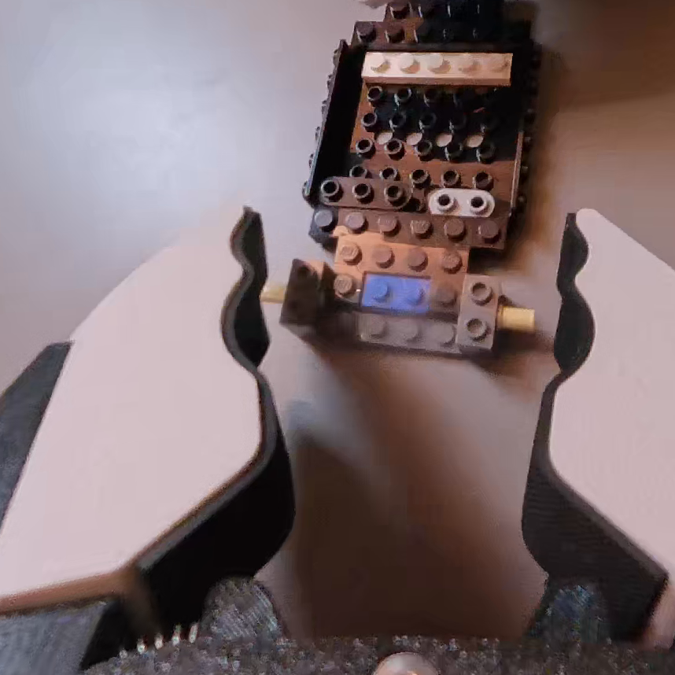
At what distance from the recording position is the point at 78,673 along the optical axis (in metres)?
0.061

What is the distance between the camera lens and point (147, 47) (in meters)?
0.195

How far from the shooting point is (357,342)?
0.153 m

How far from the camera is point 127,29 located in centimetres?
20.0

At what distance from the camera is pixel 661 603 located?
0.063 meters

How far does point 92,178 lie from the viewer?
188 millimetres

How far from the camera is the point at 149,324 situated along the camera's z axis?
0.315 feet

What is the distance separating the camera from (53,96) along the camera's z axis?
0.201 m

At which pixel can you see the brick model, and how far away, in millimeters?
(422, 157), 156 millimeters
